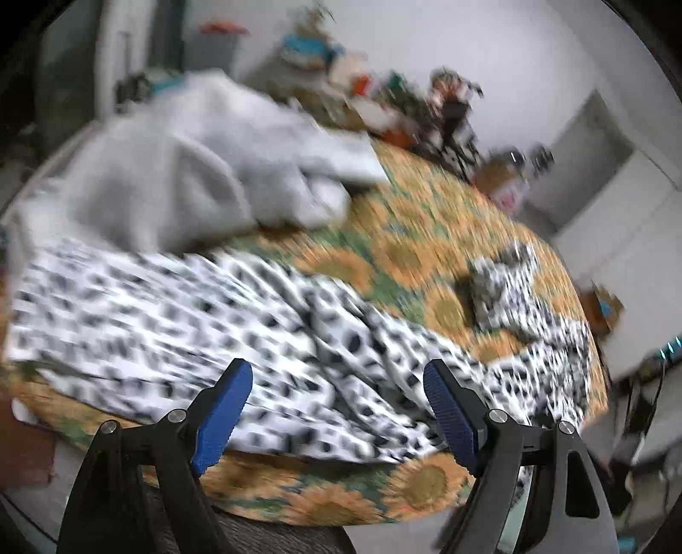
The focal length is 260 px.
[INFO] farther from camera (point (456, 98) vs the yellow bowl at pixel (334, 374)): can't see any yellow bowl
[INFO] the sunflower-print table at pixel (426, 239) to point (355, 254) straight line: 5.0 inches
